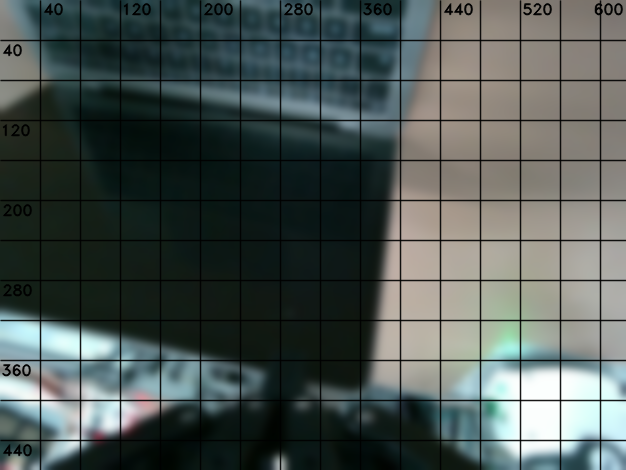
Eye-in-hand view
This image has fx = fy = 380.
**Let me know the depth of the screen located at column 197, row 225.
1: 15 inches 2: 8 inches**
2

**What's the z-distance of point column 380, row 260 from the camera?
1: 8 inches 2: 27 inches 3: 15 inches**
1

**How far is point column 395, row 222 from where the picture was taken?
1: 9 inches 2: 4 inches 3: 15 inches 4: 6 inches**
3

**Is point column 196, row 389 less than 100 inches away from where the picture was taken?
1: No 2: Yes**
2

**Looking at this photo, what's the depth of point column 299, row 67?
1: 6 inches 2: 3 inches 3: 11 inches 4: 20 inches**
3

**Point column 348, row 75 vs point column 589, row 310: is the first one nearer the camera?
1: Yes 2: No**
1

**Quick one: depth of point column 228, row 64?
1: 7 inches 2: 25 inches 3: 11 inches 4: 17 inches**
3

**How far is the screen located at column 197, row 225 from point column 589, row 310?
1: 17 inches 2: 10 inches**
1

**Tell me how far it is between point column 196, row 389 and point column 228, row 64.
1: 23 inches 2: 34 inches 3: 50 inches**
3

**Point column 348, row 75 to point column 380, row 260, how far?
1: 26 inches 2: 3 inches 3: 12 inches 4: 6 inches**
4

